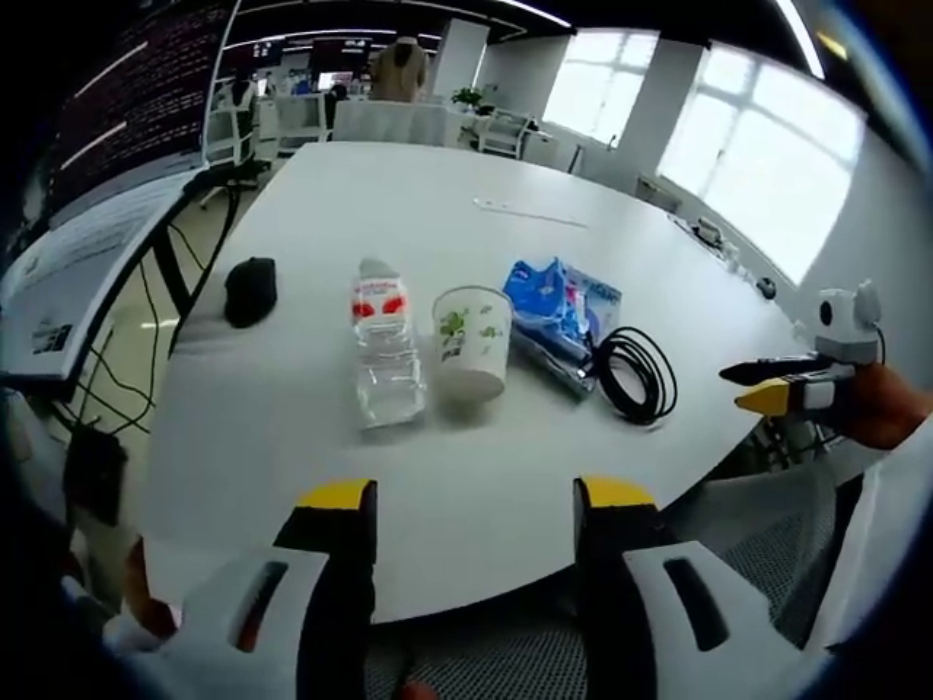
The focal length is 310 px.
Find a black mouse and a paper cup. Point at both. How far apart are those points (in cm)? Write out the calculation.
Black mouse: at (251, 290), depth ≈ 24.5 cm
Paper cup: at (471, 314), depth ≈ 23.9 cm
Difference in the image plane ≈ 22.3 cm
Depth difference = 24.5 - 23.9 = 0.6 cm
Straight-line distance = sqrt(difference in the image plane^2 + depth difference^2) = sqrt(22.3^2 + 0.6^2) = 22.3 cm
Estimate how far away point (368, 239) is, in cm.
39.3
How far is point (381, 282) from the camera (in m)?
0.25
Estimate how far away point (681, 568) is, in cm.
4.5
